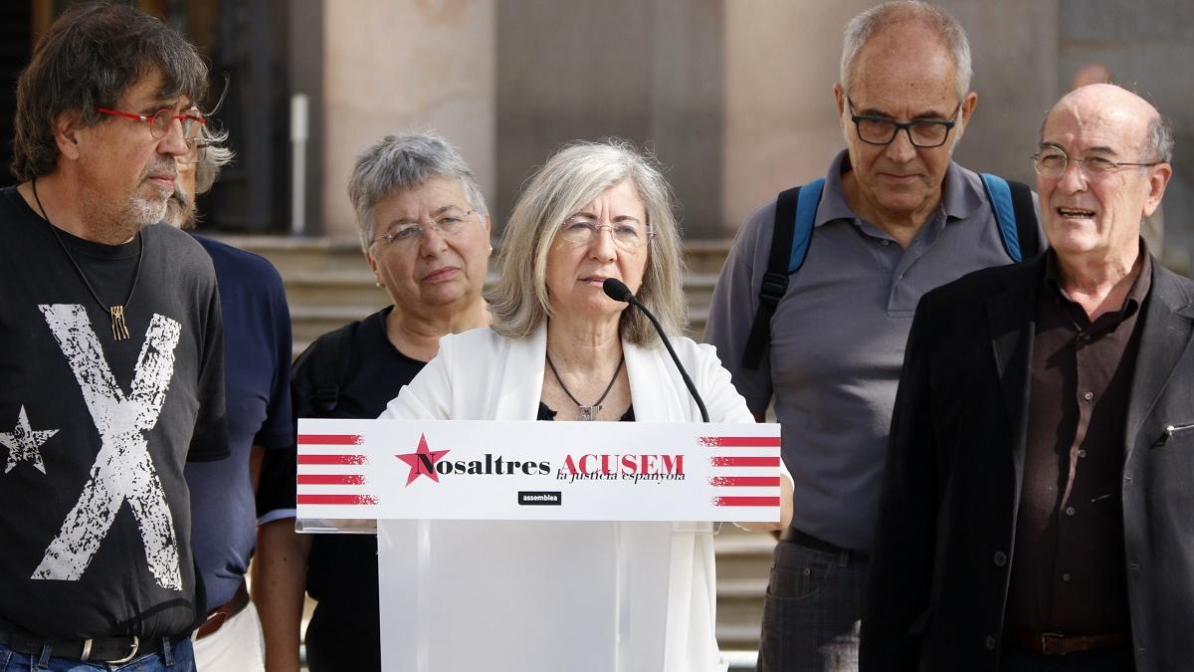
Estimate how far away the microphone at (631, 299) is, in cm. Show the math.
Edge pixels: (604, 280), (709, 418)
Real size across the line of sight ~ 32.3 cm
Apparent size = sqrt((709 - 604)**2 + (418 - 280)**2) = 173 px
Focal length ~ 3140 px
Distance from the camera = focal length * real size / apparent size = 3140 * 32.3 / 173 = 586.3 cm
